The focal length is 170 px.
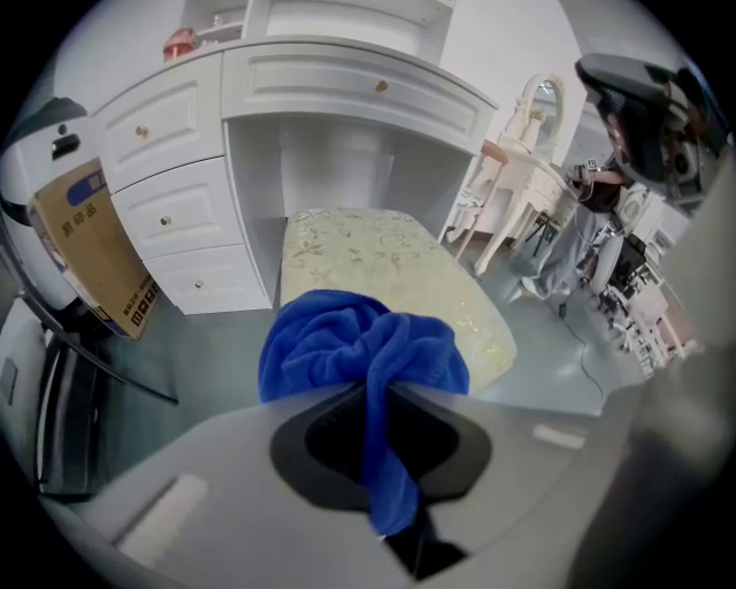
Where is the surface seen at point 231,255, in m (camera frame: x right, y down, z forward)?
(-0.390, -0.106, 0.405)

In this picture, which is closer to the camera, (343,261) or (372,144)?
(343,261)

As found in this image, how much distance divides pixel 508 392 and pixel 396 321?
2.792ft

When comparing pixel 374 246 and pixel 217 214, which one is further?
pixel 217 214

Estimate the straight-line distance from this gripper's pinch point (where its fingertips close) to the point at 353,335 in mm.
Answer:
32

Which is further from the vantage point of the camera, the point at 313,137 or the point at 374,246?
the point at 313,137

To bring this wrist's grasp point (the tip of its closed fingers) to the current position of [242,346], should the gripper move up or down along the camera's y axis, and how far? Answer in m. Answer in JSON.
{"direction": "down", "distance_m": 0.130}

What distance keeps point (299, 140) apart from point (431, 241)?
859 millimetres

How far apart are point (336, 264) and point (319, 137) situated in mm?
868

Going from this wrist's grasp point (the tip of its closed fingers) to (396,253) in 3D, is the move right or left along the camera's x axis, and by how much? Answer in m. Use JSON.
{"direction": "right", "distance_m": 0.025}

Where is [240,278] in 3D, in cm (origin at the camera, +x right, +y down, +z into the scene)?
(-41.0, -4.6, 47.2)

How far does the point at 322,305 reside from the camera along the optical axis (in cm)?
12.3

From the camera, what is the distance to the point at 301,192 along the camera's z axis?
2.746ft

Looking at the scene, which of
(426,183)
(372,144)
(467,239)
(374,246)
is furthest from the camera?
(467,239)

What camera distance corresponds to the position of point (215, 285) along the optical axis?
18.01 inches

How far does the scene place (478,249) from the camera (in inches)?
51.93

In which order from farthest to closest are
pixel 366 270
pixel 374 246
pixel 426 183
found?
pixel 426 183
pixel 374 246
pixel 366 270

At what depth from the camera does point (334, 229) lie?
23.8cm

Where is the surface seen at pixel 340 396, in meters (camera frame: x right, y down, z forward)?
(-0.015, 0.052, 0.080)

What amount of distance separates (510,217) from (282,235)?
4.120ft

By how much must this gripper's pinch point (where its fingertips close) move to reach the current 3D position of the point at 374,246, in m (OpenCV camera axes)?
(-0.003, -0.116, 0.115)

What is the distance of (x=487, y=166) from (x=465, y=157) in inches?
29.98

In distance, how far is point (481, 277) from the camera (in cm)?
104.3

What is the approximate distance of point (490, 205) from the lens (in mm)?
1218

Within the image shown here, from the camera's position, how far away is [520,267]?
1.312 m

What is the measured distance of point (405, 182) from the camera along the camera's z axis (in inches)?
28.50

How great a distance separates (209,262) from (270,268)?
0.239m
